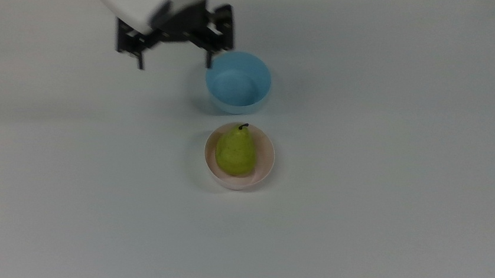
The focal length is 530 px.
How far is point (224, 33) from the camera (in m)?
0.650
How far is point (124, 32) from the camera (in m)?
0.643
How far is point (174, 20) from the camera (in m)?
0.588
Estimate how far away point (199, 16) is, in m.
0.601
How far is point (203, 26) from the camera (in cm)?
64.0
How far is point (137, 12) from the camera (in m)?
0.519
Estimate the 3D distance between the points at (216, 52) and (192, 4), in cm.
12.6
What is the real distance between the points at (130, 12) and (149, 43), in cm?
13.8
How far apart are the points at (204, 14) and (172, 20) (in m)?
0.043
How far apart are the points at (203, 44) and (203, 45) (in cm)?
0.1
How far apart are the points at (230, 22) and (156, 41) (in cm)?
9.4
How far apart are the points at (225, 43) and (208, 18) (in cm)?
4.6
